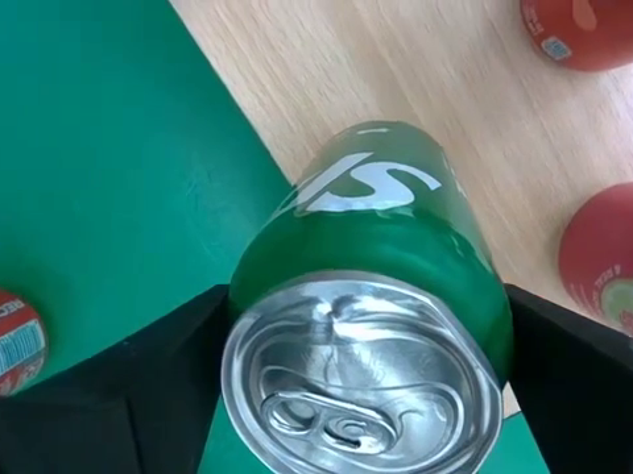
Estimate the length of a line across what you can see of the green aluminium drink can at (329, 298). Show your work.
Real size ≈ 5.7 cm
Endpoints: (230, 298), (505, 298)
Size in pixels = 505 − 230 = 275 px
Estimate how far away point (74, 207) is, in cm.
24.4
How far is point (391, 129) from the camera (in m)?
0.167
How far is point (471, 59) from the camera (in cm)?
18.7
